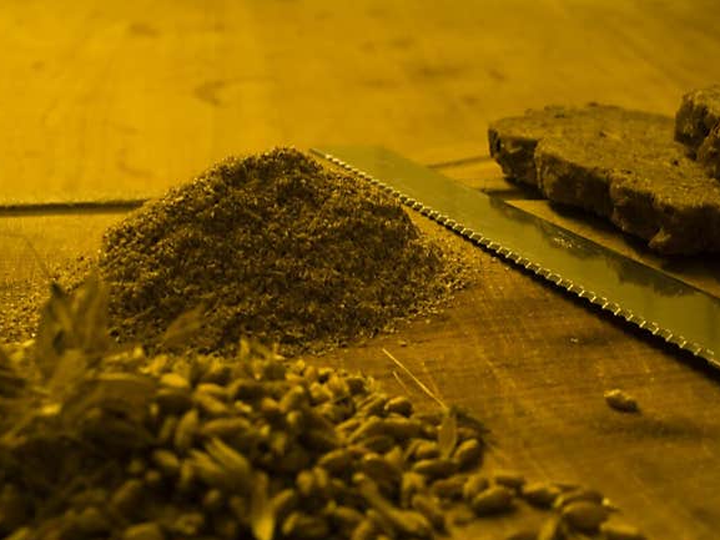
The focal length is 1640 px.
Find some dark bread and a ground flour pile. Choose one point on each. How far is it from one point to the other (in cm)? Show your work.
Dark bread: at (647, 183), depth ≈ 41.5 cm
Ground flour pile: at (271, 258), depth ≈ 38.1 cm
Offset in the image plane ≈ 9.3 cm
Depth offset = 41.5 - 38.1 = 3.4 cm
Total distance = sqrt(offset in the image plane^2 + depth offset^2) = sqrt(9.3^2 + 3.4^2) = 9.9 cm
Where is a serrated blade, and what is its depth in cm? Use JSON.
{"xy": [598, 273], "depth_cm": 40.1}
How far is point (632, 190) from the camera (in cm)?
41.4
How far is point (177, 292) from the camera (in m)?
0.373
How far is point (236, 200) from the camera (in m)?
0.385
